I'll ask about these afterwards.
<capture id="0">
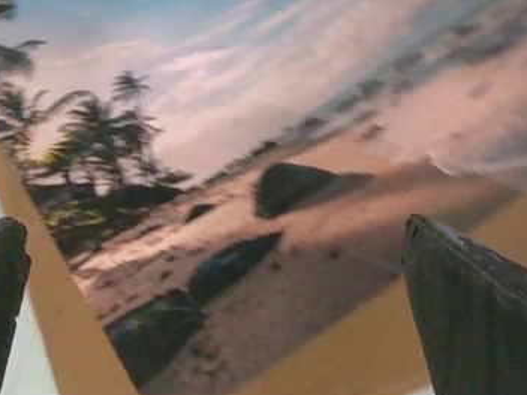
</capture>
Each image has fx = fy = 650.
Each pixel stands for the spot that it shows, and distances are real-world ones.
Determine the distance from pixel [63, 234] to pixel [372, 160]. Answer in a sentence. Going straight from pixel [63, 234] to pixel [372, 160] covers 18.7 centimeters.
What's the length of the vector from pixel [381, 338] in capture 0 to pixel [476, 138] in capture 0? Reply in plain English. Straight-line distance, pixel [381, 338] in capture 0 to pixel [476, 138] in capture 0: 12.8 centimeters.
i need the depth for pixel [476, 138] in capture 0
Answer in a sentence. From the lens, pixel [476, 138] in capture 0 is about 38.0 centimeters away.
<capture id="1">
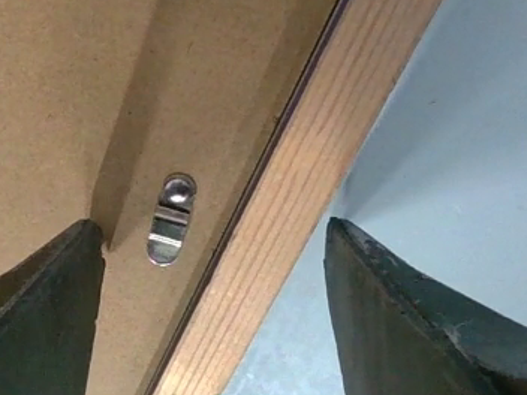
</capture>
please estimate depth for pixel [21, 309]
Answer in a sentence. Pixel [21, 309] lies at roughly 9.0 centimeters from the camera.
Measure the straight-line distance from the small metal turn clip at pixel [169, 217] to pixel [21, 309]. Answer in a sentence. The segment joining the small metal turn clip at pixel [169, 217] and pixel [21, 309] has a length of 5.5 centimeters.
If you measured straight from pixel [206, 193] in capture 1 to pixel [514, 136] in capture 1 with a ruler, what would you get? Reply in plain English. Straight-line distance, pixel [206, 193] in capture 1 to pixel [514, 136] in capture 1: 6.8 centimeters.
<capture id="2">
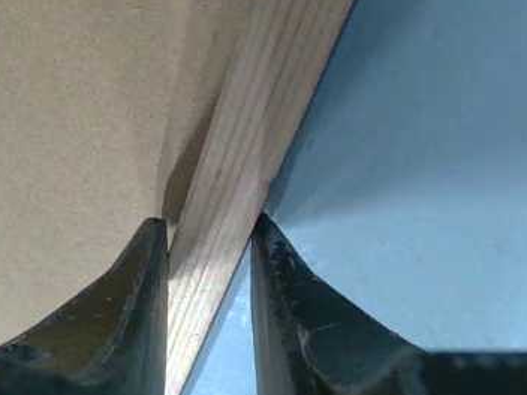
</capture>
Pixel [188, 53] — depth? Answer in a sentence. In camera coordinates, pixel [188, 53] has a depth of 13.5 centimeters.
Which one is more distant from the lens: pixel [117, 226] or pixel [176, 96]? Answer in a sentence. Ranking pixel [117, 226] and pixel [176, 96] by depth, the farther comes out as pixel [117, 226].
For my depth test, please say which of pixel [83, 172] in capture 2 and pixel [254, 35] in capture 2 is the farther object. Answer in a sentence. Looking at pixel [83, 172] in capture 2 and pixel [254, 35] in capture 2, the one further back is pixel [83, 172] in capture 2.
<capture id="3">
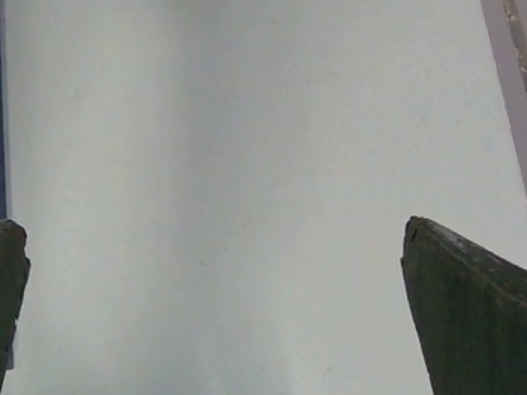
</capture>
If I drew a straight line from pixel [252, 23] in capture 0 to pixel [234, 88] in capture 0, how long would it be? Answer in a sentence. The actual distance between pixel [252, 23] in capture 0 and pixel [234, 88] in capture 0 is close to 4.7 centimeters.
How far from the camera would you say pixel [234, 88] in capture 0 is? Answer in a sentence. The camera sees pixel [234, 88] in capture 0 at a depth of 39.6 centimeters.
